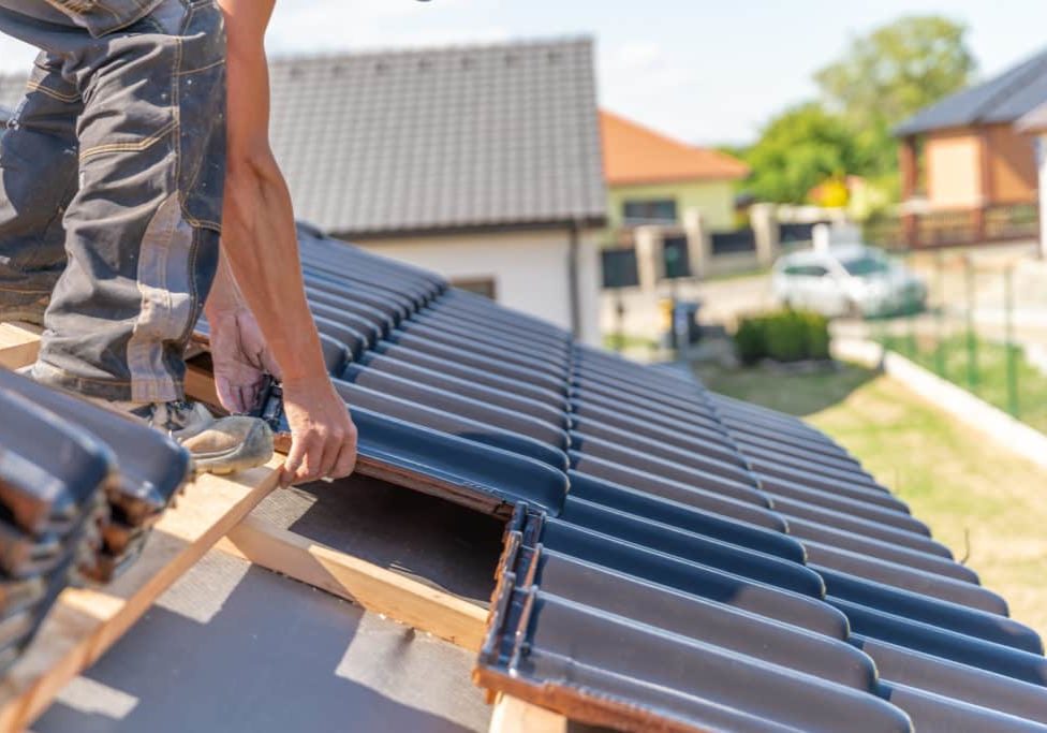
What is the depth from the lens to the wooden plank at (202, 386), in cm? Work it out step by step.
Opposite edges: (188, 366), (219, 406)
Real size across the view ~ 11.2 cm
Size in the image = sqrt((219 - 188)**2 + (406 - 366)**2) = 51 px
Focal length ~ 1280 px
Distance from the camera = focal length * real size / size in the image = 1280 * 11.2 / 51 = 281.1 cm
